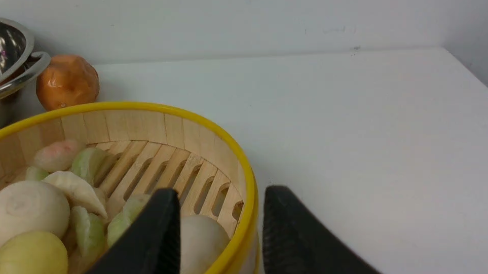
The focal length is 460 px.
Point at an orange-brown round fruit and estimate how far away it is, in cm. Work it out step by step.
Location: (68, 80)
Opposite edges: (36, 86), (98, 74)
Span in the image = sqrt((98 - 36)^2 + (86 - 74)^2) = 63 px
Real span: about 6.3 cm
Distance from the camera = focal length * real span / span in the image = 460 * 6.3 / 63 = 46.0 cm
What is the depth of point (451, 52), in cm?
56.3
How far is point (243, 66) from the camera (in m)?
0.550
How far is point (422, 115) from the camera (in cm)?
43.9
